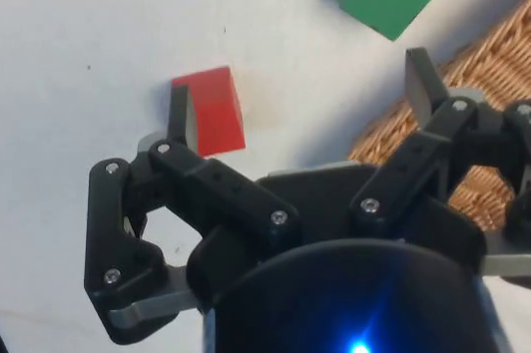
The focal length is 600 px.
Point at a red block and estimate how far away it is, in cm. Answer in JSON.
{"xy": [219, 117], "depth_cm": 46.4}
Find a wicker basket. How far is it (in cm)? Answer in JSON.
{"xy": [503, 47], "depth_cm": 42.2}
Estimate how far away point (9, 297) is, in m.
0.672
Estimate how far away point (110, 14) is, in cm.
46.5
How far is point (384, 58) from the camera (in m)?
0.494
